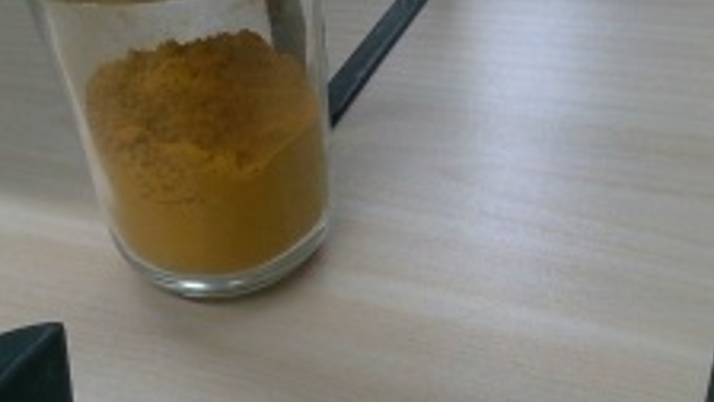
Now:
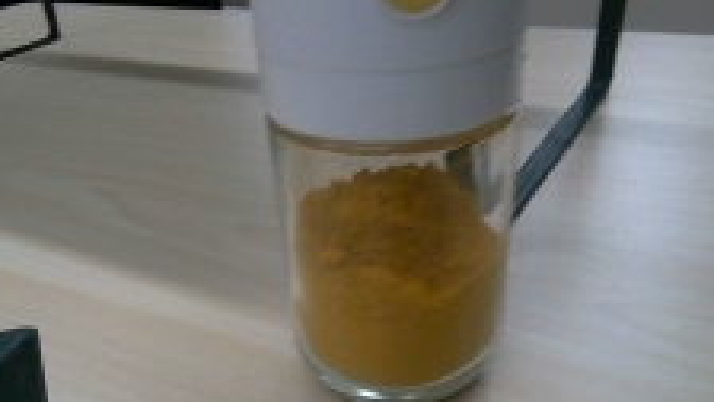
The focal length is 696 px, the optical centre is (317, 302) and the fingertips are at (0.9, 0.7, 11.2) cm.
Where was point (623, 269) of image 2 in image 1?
[472, 131]
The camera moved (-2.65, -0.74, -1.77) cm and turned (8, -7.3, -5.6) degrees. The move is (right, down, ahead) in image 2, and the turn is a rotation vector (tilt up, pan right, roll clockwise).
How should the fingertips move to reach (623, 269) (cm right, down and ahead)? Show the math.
Match in image 1: (472, 131)
Lens distortion: small
Corrected for the turn = (472, 131) rotated by (-8, 7.3, 5.6) degrees = (575, 247)
Disparity in x = 575 - 623 = -48 px
Pixels from centre = 575 - 317 = 258 px
Depth = (focal length * move right - pixels from centre * move ahead) / disparity = (696 * (-2.65) - 258 * (-1.77)) / (-48) = (-1844.4 - (-456.66)) / (-48) = -1387.74 / (-48) = 28.9 cm
Right of the camera = (x - centre x) * depth / focal length = (623 - 317) * 28.9 / 696 = 12.7 cm
Down from the camera = (y - centre y) * depth / focal length = (269 - 302) * 28.9 / 696 = -1.4 cm
Offset = (right, down, depth) - fingertips = (12.7, -1.4, 28.9) - (0.9, 0.7, 11.2) = (11.8, -2.1, 17.7) cm
Would the fingertips close on that exact spot? no
